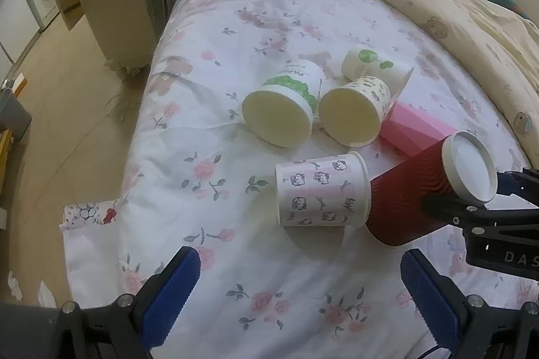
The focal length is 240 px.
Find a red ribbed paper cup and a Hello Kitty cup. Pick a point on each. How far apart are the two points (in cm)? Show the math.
Red ribbed paper cup: pixel (414, 197), depth ≈ 17.6 cm
Hello Kitty cup: pixel (321, 195), depth ≈ 18.2 cm
Difference in the image plane ≈ 7.6 cm
Depth difference = 18.2 − 17.6 = 0.6 cm
Total distance = √(difference in the image plane² + depth difference²) = √(7.6² + 0.6²) = 7.6 cm
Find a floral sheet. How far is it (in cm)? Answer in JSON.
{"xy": [291, 297], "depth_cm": 19.3}
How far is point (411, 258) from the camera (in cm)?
9.4
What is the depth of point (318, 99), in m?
0.234
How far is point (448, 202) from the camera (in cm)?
14.0
